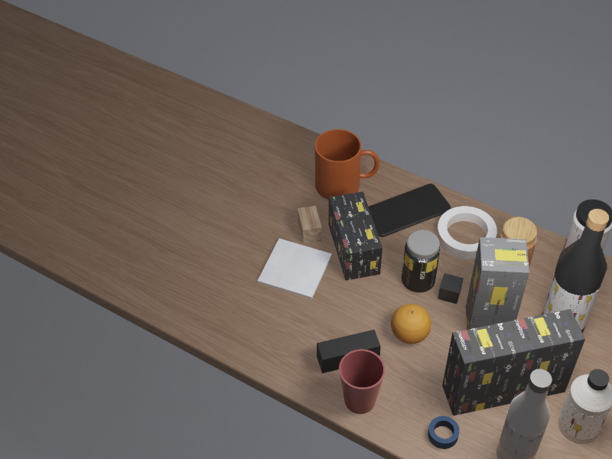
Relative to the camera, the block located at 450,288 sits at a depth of 1.71 metres.
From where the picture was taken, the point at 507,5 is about 3.37 metres away.
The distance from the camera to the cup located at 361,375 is 1.60 metres.
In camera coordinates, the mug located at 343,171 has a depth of 1.83 metres.
